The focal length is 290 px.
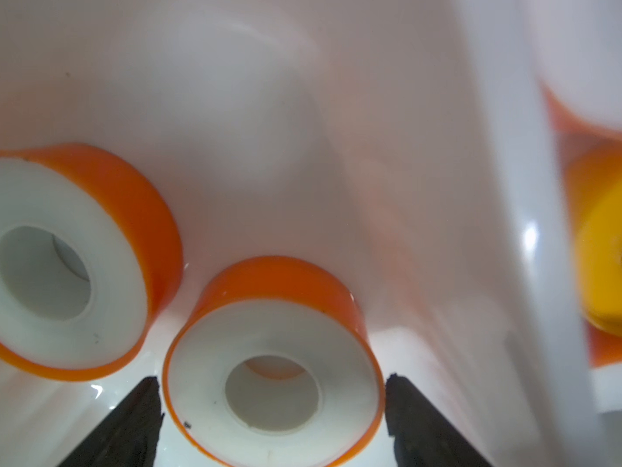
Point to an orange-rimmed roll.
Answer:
[274,393]

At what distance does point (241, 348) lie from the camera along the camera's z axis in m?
0.09

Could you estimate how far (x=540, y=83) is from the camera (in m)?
0.07

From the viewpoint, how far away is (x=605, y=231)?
8.8 cm

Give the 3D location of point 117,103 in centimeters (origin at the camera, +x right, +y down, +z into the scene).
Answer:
(-6.0, -3.8, 8.4)

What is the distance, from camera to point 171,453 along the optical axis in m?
0.14

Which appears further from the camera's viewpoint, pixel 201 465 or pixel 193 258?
pixel 201 465

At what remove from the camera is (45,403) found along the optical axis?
10.8 centimetres

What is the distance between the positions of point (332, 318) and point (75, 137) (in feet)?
0.32

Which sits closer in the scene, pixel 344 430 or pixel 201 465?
pixel 344 430

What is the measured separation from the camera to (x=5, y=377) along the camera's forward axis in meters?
0.10

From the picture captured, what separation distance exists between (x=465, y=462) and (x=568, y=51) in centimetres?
8.3

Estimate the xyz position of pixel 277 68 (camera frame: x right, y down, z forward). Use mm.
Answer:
(-10, -44, 82)

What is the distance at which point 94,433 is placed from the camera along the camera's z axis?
2.60 inches

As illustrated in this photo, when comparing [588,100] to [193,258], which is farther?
[193,258]

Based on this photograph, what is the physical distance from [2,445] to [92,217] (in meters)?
0.09

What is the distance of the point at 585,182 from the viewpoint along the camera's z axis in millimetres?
90
